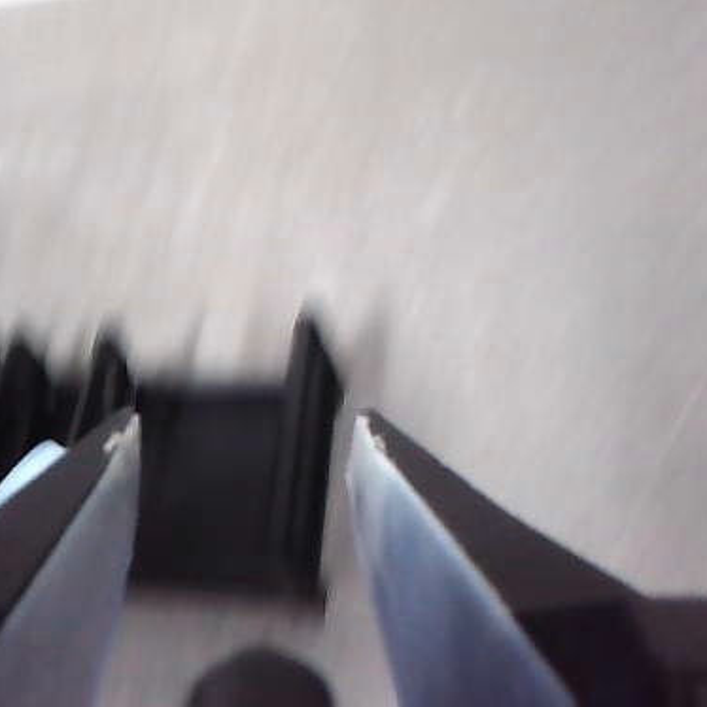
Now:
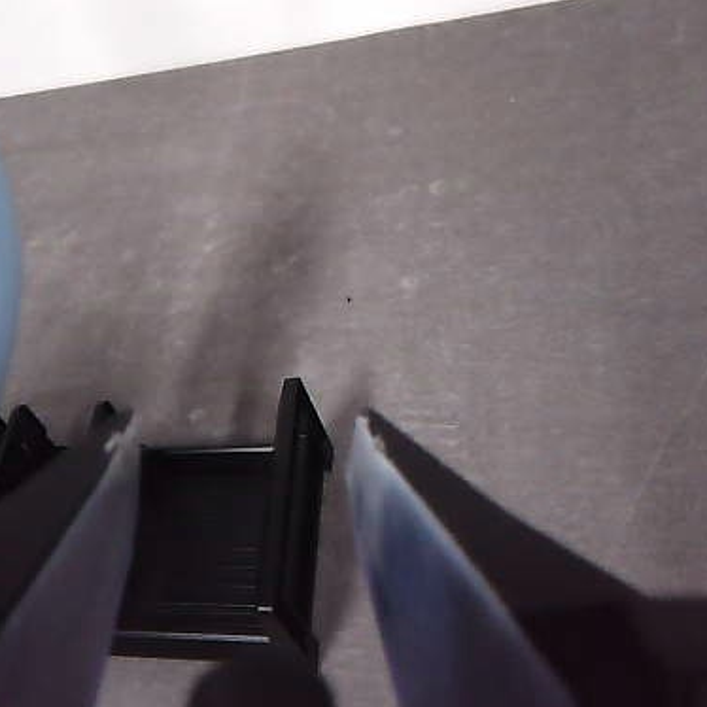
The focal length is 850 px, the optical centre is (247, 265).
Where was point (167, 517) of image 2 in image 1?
[171, 447]
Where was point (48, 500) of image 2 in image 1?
on the gripper
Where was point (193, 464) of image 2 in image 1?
[199, 393]
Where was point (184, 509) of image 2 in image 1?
[189, 440]
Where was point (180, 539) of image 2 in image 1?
[185, 471]
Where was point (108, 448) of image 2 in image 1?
on the gripper
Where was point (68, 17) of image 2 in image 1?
out of view
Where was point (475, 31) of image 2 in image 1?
out of view
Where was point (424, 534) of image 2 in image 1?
on the gripper
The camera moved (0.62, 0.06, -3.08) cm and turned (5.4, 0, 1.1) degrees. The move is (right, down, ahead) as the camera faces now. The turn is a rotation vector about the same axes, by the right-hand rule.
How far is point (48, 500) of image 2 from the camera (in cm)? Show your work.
Same point in image 1: it moves with the camera, so can't triangulate
Depth by eye: about 9.7 cm
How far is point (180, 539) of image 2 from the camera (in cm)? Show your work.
Same point in image 1: (185, 471)
Lens distortion: small
With the camera's turn undone = (185, 471) rotated by (-5.4, 0, -1.1) degrees = (188, 559)
Disparity in y = 559 - 539 = 20 px
Pixels from centre = 559 - 265 = 294 px
Depth = (focal length * move down - pixels from centre * move ahead) / disparity = (850 * 0.06 - 294 * (-3.08)) / 20 = (51 - (-905.52)) / 20 = 956.52 / 20 = 47.8 cm
